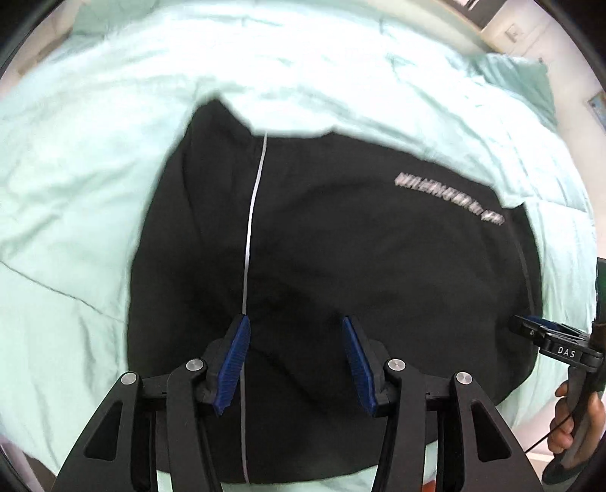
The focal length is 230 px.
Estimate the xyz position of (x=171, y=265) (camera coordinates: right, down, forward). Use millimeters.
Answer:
(-85, 5, 139)

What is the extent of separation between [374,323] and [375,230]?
0.217ft

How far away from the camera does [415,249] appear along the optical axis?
0.519ft

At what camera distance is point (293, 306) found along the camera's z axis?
0.141 metres

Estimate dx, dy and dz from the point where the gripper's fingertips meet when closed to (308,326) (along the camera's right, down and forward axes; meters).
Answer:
(0.006, 0.006, 0.005)

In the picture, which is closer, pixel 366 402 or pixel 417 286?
pixel 366 402

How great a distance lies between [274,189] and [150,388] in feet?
0.499

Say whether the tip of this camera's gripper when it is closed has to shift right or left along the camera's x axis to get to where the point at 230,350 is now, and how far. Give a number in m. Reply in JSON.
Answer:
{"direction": "left", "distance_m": 0.028}

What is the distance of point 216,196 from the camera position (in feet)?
0.532

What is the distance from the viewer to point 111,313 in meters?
0.148

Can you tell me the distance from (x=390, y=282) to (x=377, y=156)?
121 millimetres

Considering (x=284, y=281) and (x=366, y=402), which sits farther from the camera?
(x=284, y=281)

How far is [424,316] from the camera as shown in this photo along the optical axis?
14.0 centimetres

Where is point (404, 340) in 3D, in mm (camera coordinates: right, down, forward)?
(69, 53, 133)

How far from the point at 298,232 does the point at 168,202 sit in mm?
101

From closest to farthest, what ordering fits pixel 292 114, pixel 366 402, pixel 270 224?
pixel 366 402, pixel 270 224, pixel 292 114

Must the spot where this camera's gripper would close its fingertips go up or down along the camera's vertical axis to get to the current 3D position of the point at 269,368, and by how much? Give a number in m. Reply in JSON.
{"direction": "down", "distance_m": 0.029}

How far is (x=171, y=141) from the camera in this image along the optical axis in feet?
0.677

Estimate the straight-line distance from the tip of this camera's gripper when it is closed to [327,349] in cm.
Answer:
2.6

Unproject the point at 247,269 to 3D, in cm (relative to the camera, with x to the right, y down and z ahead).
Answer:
(-3.3, 0.7, 14.9)

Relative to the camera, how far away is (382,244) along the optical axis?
0.516ft

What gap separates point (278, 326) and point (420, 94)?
553 millimetres

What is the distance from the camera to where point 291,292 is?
144 mm

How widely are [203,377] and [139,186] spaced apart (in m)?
0.205

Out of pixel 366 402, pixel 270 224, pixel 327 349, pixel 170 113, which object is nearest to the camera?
pixel 366 402

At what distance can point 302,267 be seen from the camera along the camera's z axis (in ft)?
0.492
